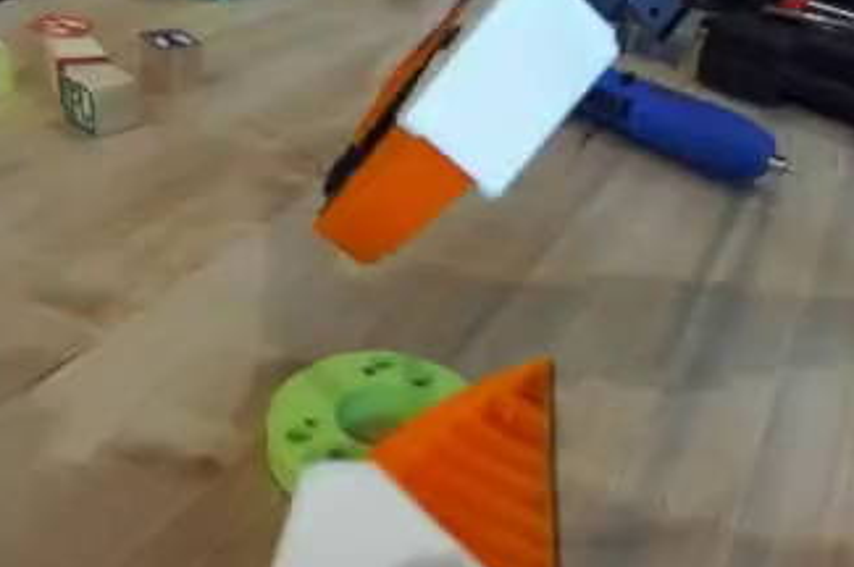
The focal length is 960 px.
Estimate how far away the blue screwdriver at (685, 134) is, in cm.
66.4
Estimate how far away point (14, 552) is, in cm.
32.0
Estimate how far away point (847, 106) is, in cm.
78.2
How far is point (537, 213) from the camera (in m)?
0.580
